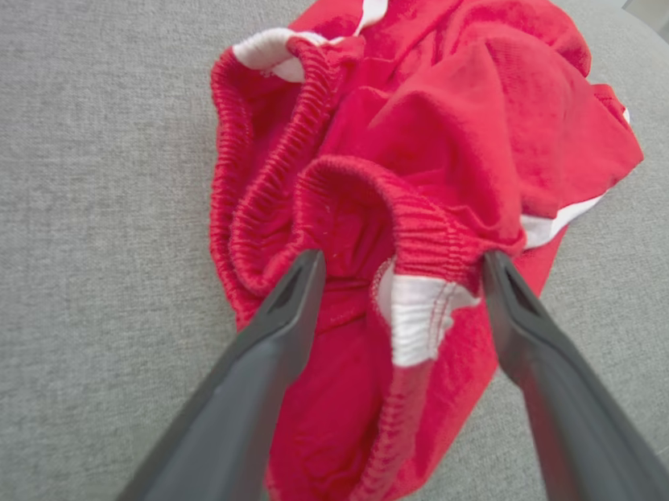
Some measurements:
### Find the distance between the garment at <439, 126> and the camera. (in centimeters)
11.3

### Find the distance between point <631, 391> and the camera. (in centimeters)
16.7

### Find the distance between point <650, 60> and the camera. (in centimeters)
36.7

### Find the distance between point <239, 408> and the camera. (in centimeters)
6.8

